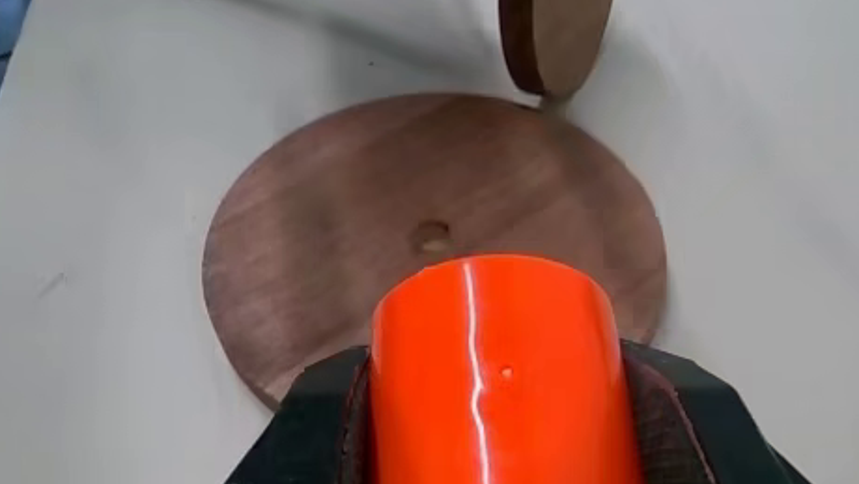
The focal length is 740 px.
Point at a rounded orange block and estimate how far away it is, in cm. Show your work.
Location: (506, 413)
Edge pixels: (374, 449), (637, 449)
Size in pixels = 637 - 374 = 263 px
Actual size ≈ 2.9 cm
Distance = focal length × actual size / size in pixels = 740 × 2.9 / 263 = 8.2 cm
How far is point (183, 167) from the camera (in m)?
0.262
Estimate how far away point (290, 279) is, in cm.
21.4
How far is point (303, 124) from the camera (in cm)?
27.3
